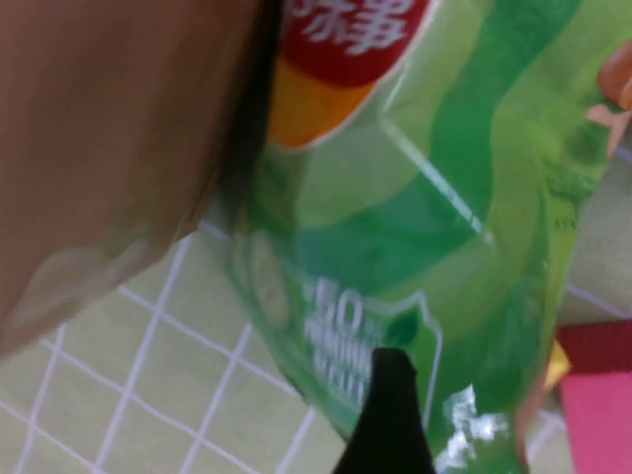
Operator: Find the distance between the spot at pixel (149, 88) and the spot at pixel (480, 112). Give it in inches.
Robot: ~3.0 inches.
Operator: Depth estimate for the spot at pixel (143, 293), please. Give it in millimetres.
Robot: ~266 millimetres.
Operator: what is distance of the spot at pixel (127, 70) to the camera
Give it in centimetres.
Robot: ~12.1 centimetres.
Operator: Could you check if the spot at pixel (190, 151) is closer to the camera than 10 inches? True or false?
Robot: True.
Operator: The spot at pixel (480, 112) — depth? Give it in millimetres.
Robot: ~144 millimetres.
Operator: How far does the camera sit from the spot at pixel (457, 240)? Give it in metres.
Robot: ~0.141 metres.
